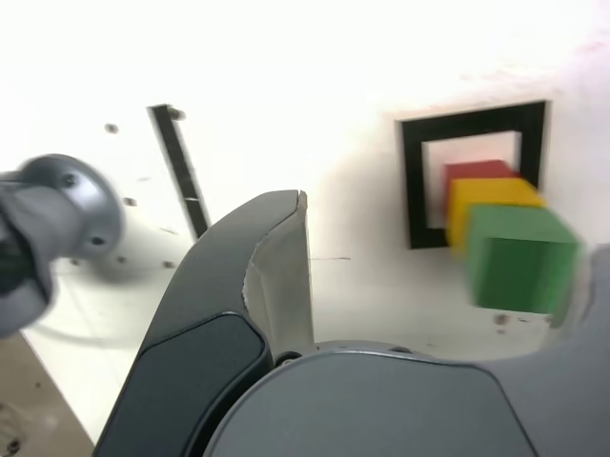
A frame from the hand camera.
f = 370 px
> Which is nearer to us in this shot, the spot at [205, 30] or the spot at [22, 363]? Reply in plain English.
The nearer to the camera, of the spot at [205, 30] and the spot at [22, 363], is the spot at [205, 30].
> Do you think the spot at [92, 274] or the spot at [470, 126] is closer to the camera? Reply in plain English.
Of the spot at [470, 126] and the spot at [92, 274], the one nearer the lens is the spot at [470, 126].
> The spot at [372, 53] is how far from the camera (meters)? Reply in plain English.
From the look of it, the spot at [372, 53] is 0.250 m from the camera.
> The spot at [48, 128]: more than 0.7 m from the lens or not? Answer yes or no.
No
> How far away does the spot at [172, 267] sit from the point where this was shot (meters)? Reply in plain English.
The spot at [172, 267] lies at roughly 0.367 m from the camera.
